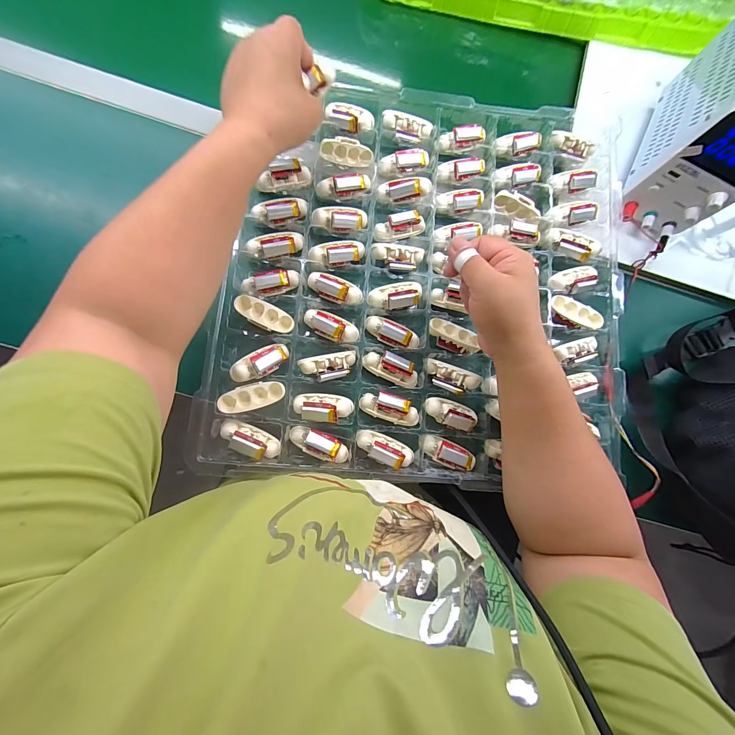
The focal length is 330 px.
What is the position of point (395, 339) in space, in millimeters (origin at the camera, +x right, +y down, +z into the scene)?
(31, -31, 364)

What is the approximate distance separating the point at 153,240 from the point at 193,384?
0.139 m

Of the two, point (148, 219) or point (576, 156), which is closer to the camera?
point (148, 219)

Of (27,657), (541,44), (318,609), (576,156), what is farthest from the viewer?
(541,44)

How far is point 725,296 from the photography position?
42.1 cm

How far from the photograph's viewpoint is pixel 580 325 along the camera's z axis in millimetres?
390

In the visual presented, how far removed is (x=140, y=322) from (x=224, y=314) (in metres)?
0.113

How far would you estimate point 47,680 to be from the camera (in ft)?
0.341

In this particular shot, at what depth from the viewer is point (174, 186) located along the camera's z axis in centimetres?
24.5

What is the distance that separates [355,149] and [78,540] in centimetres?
43.5

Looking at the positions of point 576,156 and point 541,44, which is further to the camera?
point 541,44

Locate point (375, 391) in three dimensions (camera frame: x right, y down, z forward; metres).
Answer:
(0.009, 0.026, 0.358)

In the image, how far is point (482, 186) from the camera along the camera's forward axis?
407mm

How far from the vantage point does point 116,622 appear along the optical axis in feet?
0.421

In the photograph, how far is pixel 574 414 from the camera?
285mm

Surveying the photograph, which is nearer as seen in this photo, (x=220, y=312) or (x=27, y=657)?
(x=27, y=657)

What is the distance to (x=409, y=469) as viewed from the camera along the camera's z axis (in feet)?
1.147

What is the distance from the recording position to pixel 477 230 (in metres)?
0.388

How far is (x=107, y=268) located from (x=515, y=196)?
414mm

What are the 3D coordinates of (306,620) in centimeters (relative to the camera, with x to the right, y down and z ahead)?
(-3.2, 13.3, 17.4)

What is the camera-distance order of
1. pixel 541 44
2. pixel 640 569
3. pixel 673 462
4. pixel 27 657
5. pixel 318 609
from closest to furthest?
pixel 27 657
pixel 318 609
pixel 640 569
pixel 673 462
pixel 541 44

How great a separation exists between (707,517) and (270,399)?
1.497 feet

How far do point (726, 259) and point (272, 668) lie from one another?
641 millimetres
